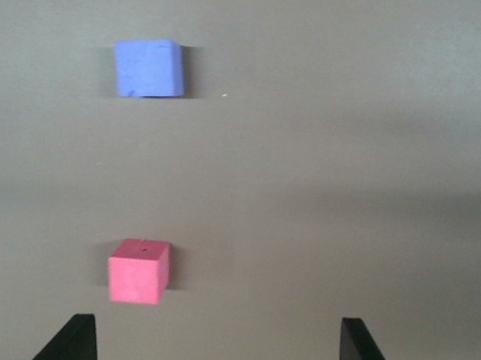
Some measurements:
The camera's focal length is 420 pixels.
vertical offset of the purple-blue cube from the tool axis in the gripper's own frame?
Up: 165 mm
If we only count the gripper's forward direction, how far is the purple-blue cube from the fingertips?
294 mm
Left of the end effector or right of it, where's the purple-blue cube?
Left
